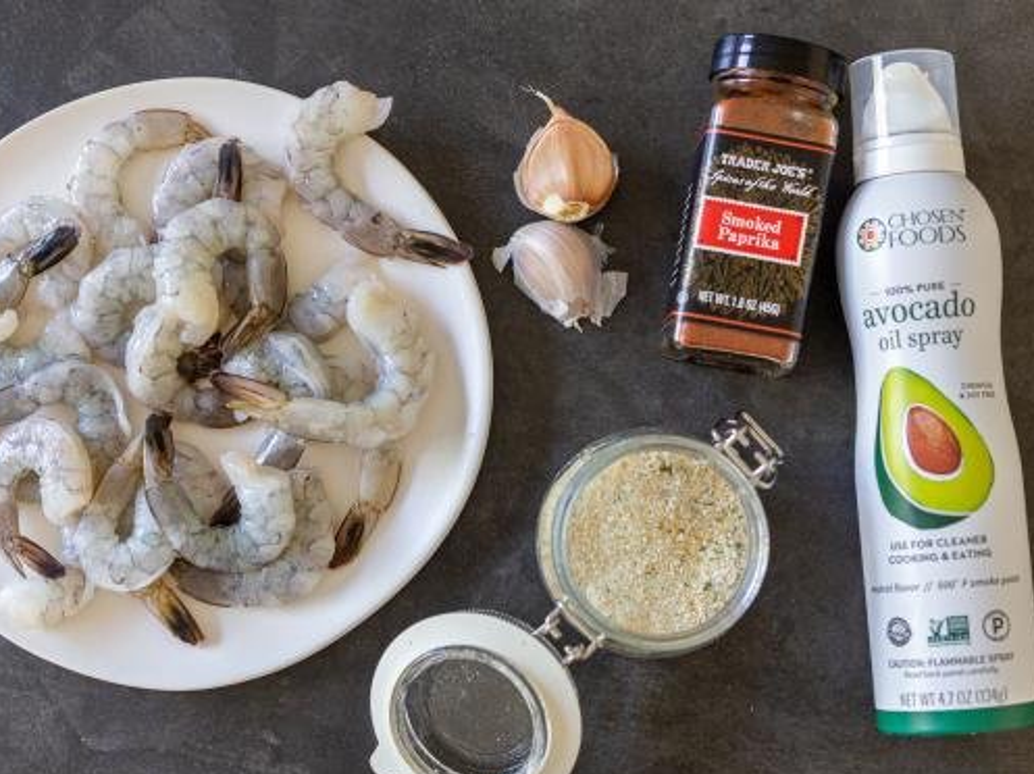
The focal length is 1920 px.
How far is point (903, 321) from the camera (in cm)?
58.5
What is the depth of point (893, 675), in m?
0.594
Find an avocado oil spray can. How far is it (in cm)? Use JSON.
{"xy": [933, 419], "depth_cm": 58.5}
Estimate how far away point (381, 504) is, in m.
0.613
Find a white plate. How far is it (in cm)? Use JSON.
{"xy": [308, 254], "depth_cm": 62.2}
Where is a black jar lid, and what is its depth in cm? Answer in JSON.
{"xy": [779, 57], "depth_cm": 57.7}
